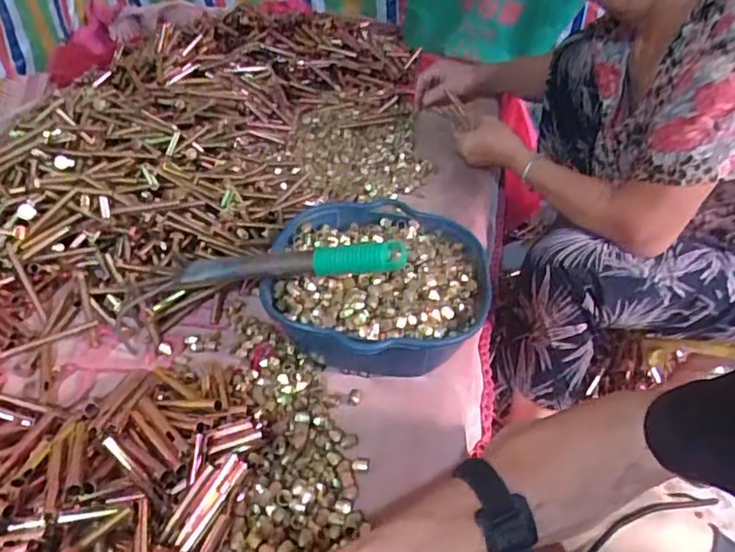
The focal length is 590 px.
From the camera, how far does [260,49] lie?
1194 mm

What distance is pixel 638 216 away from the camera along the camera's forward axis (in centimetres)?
75.2

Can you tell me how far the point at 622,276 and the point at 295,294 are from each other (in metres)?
0.456

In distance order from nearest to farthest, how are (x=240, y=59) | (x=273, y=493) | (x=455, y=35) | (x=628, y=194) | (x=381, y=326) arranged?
(x=273, y=493)
(x=381, y=326)
(x=628, y=194)
(x=240, y=59)
(x=455, y=35)

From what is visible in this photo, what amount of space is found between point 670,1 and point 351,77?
23.45 inches

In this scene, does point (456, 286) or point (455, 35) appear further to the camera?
point (455, 35)

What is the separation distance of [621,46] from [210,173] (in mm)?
666

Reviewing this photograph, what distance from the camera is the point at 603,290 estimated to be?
30.92 inches

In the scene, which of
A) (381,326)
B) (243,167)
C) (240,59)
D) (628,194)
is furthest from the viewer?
(240,59)

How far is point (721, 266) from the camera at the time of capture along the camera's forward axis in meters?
0.813

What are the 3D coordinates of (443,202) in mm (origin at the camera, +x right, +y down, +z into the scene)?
(119, -114, 924)

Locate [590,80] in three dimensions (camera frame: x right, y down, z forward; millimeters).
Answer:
(377, -329, 992)

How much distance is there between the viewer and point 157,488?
46.5cm

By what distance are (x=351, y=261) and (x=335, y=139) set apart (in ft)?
1.743

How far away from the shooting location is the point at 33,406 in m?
0.563

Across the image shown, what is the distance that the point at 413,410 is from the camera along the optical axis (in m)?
0.565

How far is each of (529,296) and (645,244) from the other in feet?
0.529

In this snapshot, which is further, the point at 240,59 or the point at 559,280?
the point at 240,59

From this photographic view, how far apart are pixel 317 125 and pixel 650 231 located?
58.8 centimetres

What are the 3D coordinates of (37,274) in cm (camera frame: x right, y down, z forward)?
(-40.7, -0.1, 72.7)

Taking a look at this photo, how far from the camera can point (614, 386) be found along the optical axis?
1.064m

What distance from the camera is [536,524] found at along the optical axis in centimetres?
38.2

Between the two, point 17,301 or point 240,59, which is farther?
point 240,59
